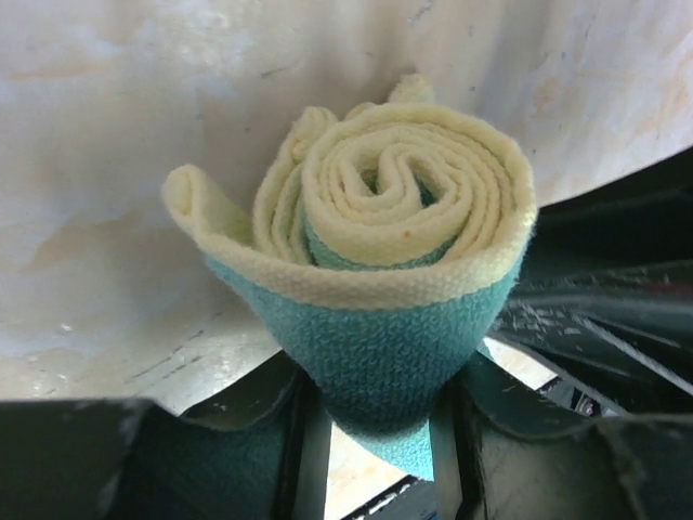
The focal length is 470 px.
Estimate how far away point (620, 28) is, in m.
0.187
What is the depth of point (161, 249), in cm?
10.7
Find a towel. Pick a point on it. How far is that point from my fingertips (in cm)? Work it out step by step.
Where the fingertips would meet: pixel (380, 321), depth ≈ 14.9 cm
Towel: pixel (370, 259), depth ≈ 8.1 cm
Forward = object depth - fingertip depth = 8.1 - 14.9 = -6.8 cm
Right of the fingertips ≈ -0.2 cm
Down from the fingertips ≈ -1.9 cm
Distance = √(forward² + right² + down²) = √((-6.8)² + (-0.2)² + (-1.9)²) = 7.1 cm
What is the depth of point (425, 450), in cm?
11.6
